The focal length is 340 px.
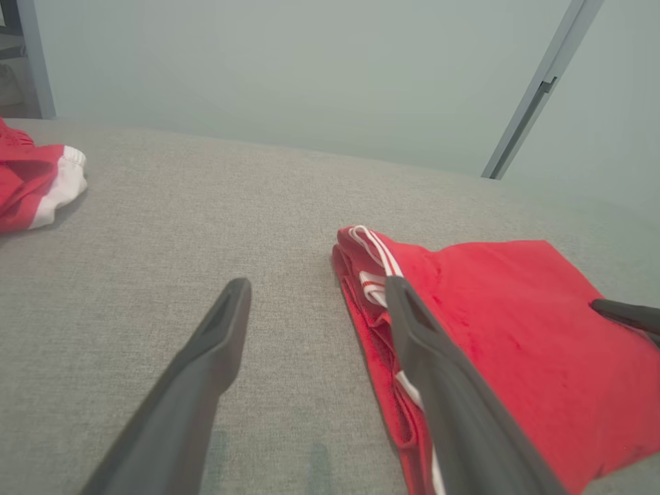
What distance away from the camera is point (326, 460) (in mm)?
157

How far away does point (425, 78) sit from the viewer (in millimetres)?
687

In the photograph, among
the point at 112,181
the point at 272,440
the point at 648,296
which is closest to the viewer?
the point at 272,440

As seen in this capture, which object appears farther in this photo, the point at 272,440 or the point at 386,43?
the point at 386,43

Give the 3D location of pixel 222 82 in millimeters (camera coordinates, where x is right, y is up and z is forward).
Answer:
(-200, 305, 619)

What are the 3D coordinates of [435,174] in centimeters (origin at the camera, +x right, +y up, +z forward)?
(14.5, 10.0, 47.1)

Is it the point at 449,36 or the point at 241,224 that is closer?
the point at 241,224

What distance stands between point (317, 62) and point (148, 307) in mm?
586

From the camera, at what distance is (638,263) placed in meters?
0.394

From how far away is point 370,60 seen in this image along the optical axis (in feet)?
2.119

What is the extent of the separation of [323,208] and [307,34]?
0.450 meters

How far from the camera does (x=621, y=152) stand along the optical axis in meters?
0.863

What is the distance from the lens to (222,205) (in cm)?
28.1

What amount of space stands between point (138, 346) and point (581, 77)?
3.159 feet

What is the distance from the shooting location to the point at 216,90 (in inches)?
24.64

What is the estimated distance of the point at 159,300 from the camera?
0.195 metres

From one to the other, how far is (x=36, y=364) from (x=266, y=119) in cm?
61.0

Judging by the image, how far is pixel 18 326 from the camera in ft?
0.539

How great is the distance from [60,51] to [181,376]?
0.726m

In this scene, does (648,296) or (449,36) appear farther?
(449,36)

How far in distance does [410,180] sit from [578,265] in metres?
0.198

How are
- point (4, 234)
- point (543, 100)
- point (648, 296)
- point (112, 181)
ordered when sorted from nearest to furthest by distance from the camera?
point (4, 234)
point (112, 181)
point (648, 296)
point (543, 100)

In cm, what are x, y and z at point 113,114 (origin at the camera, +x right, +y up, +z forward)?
(-40.7, 25.0, 61.9)
